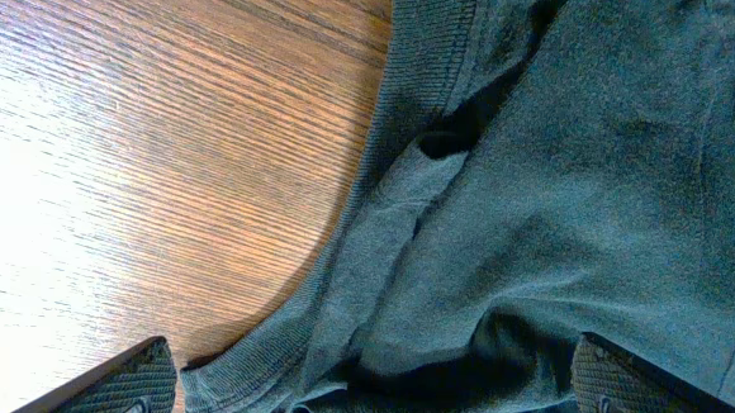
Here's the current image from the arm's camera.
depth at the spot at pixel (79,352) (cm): 17.4
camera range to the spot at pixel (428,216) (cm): 13.8
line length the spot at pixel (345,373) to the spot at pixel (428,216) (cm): 8.2
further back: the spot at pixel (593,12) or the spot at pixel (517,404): spot at pixel (517,404)
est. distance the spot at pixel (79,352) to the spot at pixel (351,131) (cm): 15.2
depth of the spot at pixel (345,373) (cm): 17.3
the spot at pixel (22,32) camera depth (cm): 10.9
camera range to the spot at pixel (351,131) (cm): 12.9
